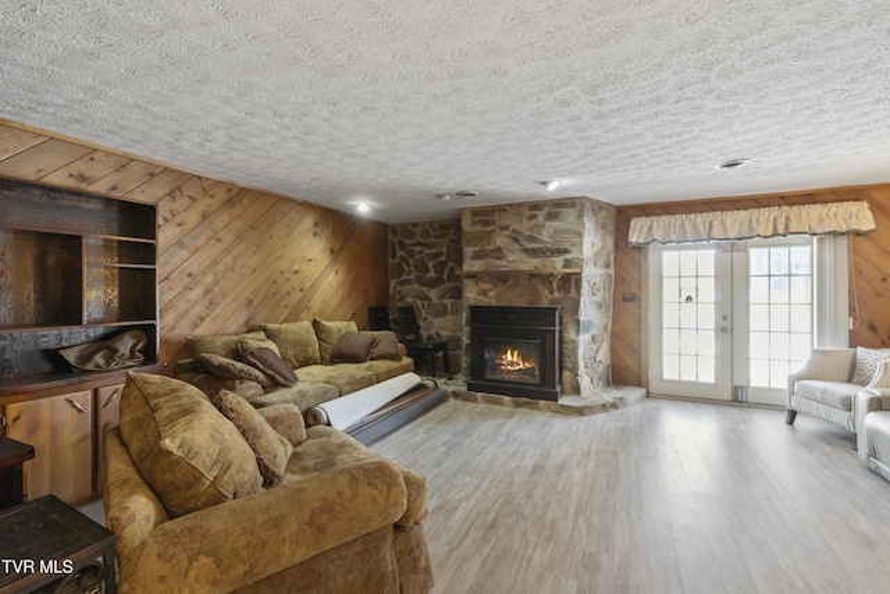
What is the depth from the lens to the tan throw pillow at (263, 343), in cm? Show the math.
Opposite edges: (236, 344), (278, 348)
True size parallel to the image plane ≈ 37.4 cm
Apparent size = √((278 − 236)² + (348 − 344)²) = 42 px
Focal length ≈ 410 px
Distance = focal length × true size / apparent size = 410 × 37.4 / 42 = 365.1 cm
